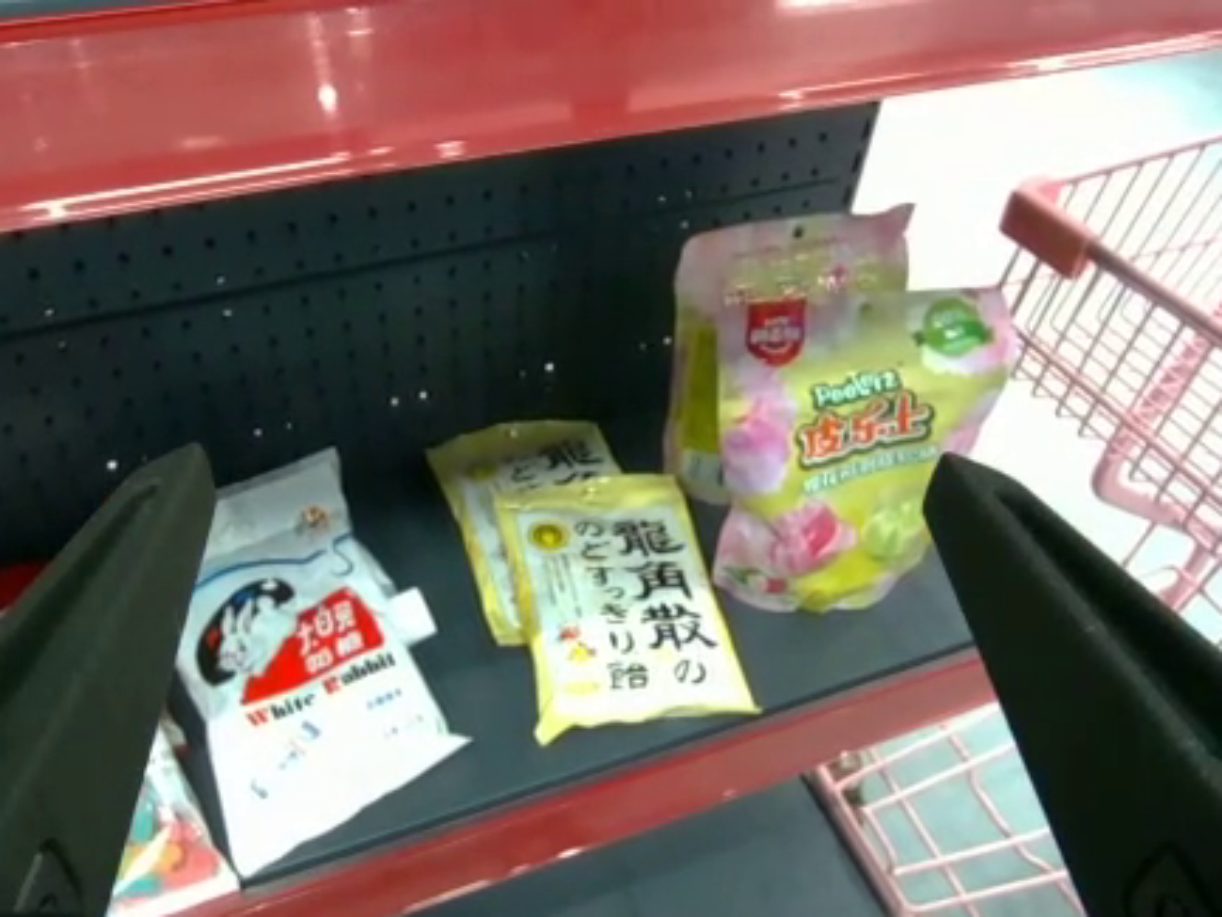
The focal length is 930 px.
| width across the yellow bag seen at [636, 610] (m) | 0.124 |
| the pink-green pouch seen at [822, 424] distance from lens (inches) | 20.8 |
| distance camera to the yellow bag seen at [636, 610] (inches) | 22.6 |
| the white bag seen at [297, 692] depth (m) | 0.518 |
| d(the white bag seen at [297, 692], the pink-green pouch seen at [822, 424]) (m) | 0.333 |
